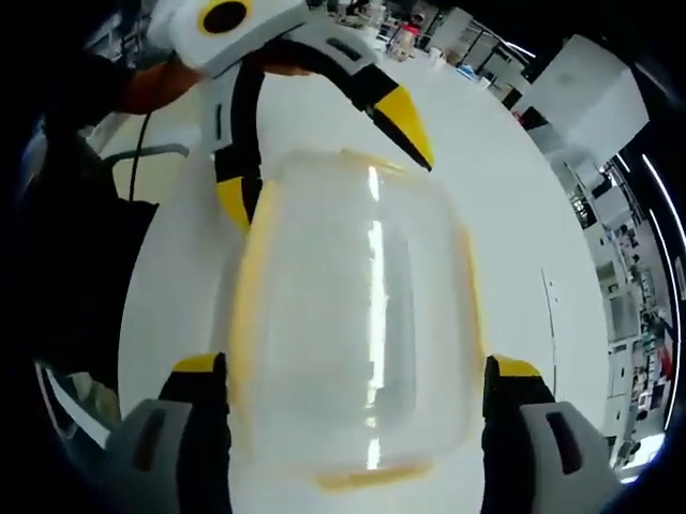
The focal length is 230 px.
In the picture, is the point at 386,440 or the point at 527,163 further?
the point at 527,163

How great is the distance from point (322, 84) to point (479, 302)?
436 mm

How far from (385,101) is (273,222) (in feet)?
0.445

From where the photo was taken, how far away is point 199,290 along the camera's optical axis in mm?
146

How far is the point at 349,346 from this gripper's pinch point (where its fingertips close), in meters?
0.043

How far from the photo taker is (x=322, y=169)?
0.228m

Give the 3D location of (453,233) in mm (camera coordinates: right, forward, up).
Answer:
(117, 251, 32)

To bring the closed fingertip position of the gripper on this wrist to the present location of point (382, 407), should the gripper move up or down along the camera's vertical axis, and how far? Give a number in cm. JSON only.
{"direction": "down", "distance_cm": 6.1}

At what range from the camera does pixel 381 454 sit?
133 mm

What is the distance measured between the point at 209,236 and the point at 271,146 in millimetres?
129

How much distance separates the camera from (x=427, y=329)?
0.629 feet

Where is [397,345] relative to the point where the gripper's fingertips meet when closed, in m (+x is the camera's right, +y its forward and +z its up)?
(0.023, 0.050, -0.015)

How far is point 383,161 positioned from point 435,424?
29.8cm

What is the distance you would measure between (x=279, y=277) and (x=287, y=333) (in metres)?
0.044

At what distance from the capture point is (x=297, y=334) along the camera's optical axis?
158mm

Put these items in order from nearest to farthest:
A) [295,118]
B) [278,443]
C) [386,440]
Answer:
[278,443] → [386,440] → [295,118]

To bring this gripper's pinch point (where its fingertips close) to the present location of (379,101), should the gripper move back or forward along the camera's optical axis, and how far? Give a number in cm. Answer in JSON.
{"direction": "back", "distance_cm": 2.9}

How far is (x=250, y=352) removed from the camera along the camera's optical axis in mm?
142

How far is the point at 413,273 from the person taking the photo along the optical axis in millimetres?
210

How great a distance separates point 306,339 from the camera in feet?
0.520

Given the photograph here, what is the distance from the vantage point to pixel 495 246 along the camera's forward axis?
272 mm

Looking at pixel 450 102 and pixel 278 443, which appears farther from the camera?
pixel 450 102

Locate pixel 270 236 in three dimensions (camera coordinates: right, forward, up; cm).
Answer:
(-7.2, 18.3, 2.1)

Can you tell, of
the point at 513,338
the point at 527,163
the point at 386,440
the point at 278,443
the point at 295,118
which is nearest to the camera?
the point at 278,443

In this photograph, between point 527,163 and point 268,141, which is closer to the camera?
point 268,141

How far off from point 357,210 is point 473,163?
0.286 metres

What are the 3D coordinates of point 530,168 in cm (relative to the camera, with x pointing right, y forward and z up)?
(55.6, 51.6, 29.6)
